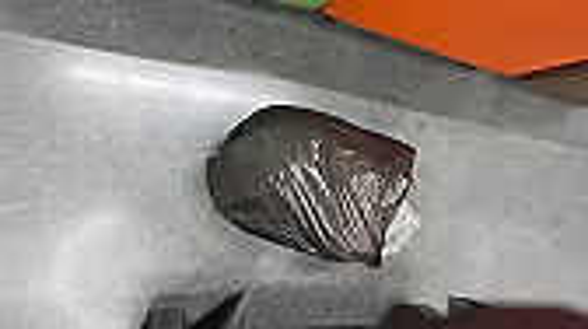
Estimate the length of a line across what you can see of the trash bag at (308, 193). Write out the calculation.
Physical size ≈ 23.1 cm
Edge pixels: (291, 247), (334, 118)
Size in pixels = √((334 − 291)² + (247 − 118)²) = 136 px
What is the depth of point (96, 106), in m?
0.58
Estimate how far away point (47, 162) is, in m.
0.55
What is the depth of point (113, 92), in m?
0.59
